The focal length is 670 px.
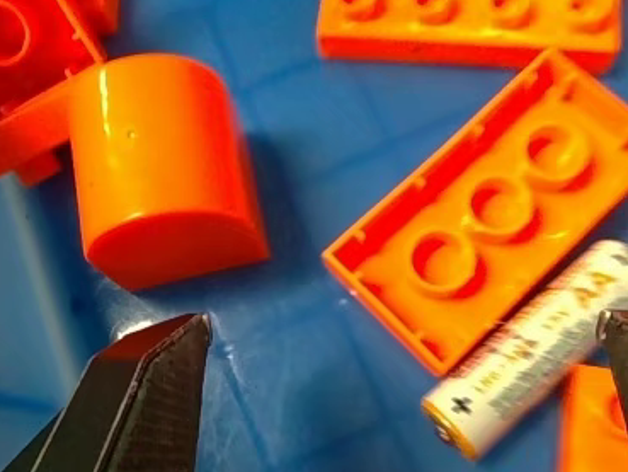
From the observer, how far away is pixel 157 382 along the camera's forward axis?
7.5cm

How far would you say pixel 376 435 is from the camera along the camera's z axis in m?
0.120

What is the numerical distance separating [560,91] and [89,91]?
0.294 feet

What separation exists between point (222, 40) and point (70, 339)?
0.245 ft

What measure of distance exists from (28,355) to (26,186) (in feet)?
0.131

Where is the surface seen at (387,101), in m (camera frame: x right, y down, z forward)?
(0.016, -0.029, 0.146)

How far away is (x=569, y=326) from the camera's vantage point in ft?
0.382

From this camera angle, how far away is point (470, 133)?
13.0cm

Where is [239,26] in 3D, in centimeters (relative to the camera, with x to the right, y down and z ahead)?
(-1.7, -4.8, 15.6)

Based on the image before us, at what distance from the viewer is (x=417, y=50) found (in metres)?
0.146

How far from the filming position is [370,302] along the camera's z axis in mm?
124

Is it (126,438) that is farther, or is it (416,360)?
(416,360)

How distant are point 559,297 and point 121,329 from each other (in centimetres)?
8.2

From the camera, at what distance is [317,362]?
0.126 metres

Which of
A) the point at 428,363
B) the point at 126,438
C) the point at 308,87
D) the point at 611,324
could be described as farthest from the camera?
the point at 308,87

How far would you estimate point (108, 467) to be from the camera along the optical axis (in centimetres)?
6.1

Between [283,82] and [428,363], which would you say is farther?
[283,82]

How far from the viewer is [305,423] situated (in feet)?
0.400

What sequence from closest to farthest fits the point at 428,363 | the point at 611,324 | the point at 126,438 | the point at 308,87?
the point at 126,438 < the point at 611,324 < the point at 428,363 < the point at 308,87

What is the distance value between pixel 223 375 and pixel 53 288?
0.038m

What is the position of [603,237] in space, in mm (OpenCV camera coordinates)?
(57, 0, 133)

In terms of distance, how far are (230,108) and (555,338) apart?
7.2 cm

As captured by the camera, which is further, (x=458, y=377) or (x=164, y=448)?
(x=458, y=377)
